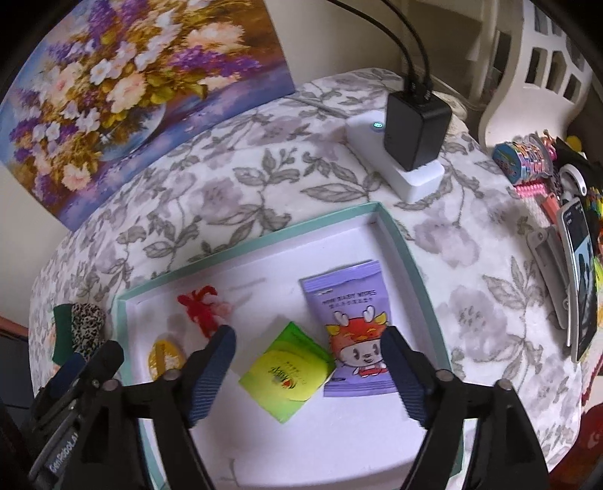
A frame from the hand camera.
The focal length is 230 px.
Q: How far apart are the spot at pixel 133,169 and the spot at pixel 272,248 in real space, point to point? Use cm.
A: 34.8 centimetres
Q: Could you figure out which of the spot at pixel 155,175 and the spot at pixel 257,209 is farther away?
A: the spot at pixel 155,175
Q: What's the distance from my viewpoint to the spot at pixel 276,263? Use cm.
A: 20.4 centimetres
Q: In this photo, does the spot at pixel 133,169 lie less than 13 centimetres from the point the shot was taken from? (Y/N)
A: N
